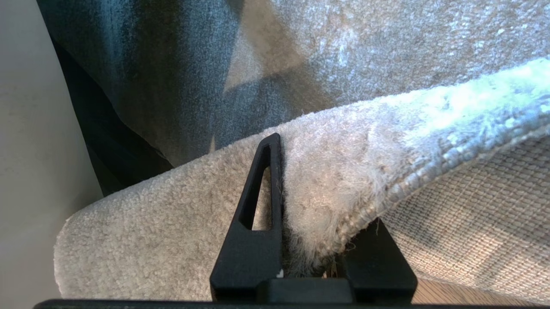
true distance the spot at <175, 79> to the spot at <13, 194>	23.9 cm
sensor-to-spot at <450, 80> distance	17.2 cm
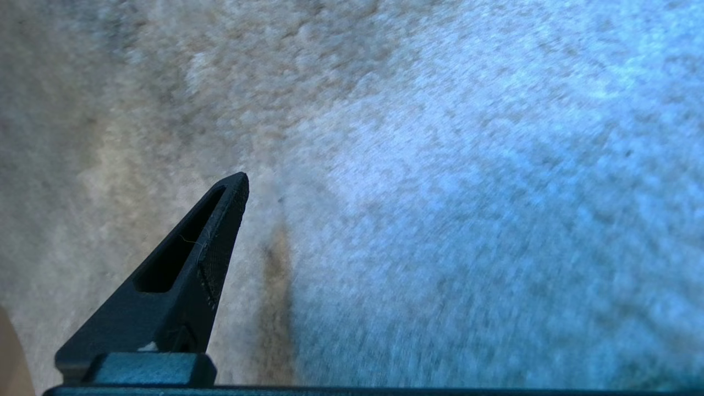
sensor-to-spot at <187, 181> distance	16.3 cm
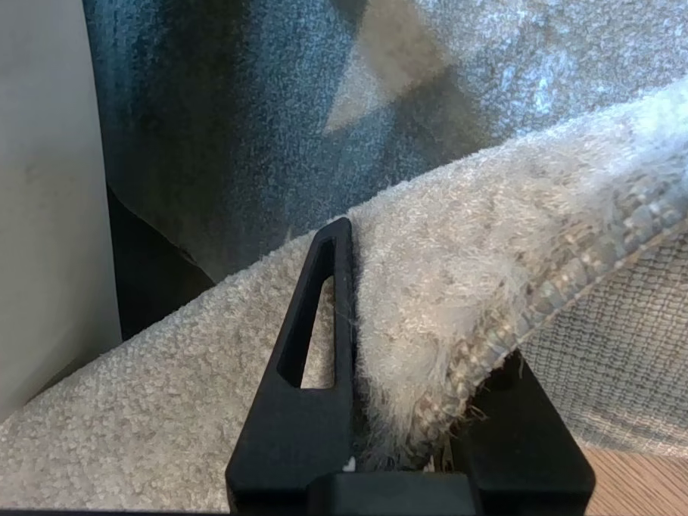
sensor-to-spot at <460, 45> distance	22.2 cm
